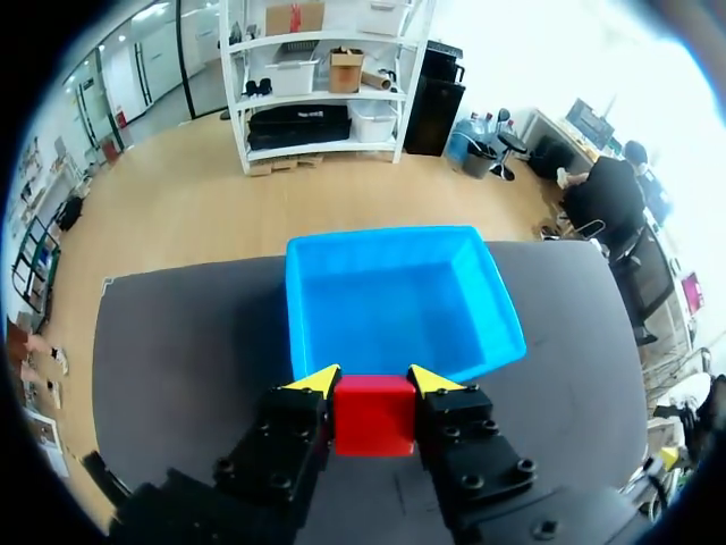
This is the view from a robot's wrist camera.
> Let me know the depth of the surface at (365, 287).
29.3 cm
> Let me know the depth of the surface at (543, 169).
193.2 cm
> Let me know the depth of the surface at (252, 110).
126.9 cm
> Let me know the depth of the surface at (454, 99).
129.2 cm
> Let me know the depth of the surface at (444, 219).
139.6 cm
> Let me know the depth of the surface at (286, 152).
135.1 cm
